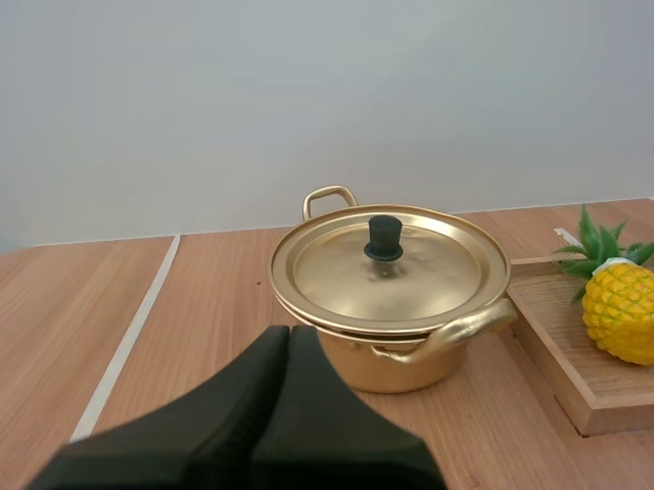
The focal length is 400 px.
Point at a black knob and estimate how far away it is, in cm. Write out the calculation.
Location: (383, 236)
Endpoints: (383, 214), (383, 260)
Size in the image = 260 - 214 = 46 px
True size ≈ 3.2 cm
Depth = focal length × true size / size in the image = 400 × 3.2 / 46 = 27.8 cm
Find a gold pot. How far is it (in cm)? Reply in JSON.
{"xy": [393, 306], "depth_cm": 24.2}
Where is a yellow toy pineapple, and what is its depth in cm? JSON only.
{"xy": [617, 306], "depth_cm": 25.5}
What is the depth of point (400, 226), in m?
0.28
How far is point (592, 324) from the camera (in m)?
0.27
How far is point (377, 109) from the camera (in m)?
0.43
